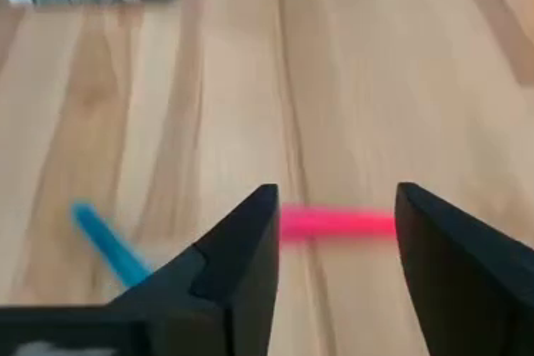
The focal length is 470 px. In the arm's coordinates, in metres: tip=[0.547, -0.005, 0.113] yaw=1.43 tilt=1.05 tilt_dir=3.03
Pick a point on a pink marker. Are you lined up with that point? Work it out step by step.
Pink marker: pixel (333, 222)
Spot straight below the gripper: (341, 345)
Gap right in the image ≈ -0.001 m
Gap up in the image ≈ 0.053 m
Image right, in the arm's axes = (cos(yaw), sin(yaw)) = (cos(1.43), sin(1.43)) = (0.140, 0.990)
Image up, in the arm's axes = (-sin(yaw), cos(yaw)) = (-0.990, 0.140)
Move = gap right × image right + gap up × image up = -0.001 × (0.140, 0.990) + 0.053 × (-0.990, 0.140) = (-0.053, 0.006) m
Goal = tip + move = (0.547, -0.005) + (-0.053, 0.006) = (0.494, 0.001) m
Length of the move = √((-0.053)² + 0.006²) = 0.053 m
Lined up (within 0.02 m)? 0.053 ≥ 0.02, so no
